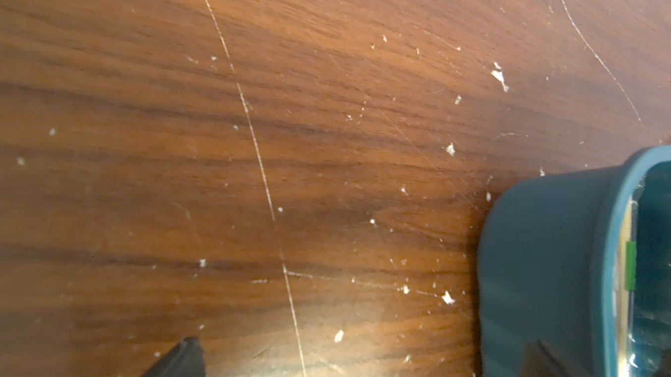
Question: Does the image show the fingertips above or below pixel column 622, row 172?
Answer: below

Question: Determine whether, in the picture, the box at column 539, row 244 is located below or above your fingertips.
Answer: above

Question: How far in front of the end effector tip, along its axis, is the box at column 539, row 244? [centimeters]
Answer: 3.6

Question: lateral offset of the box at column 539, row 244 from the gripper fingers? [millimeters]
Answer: right: 68

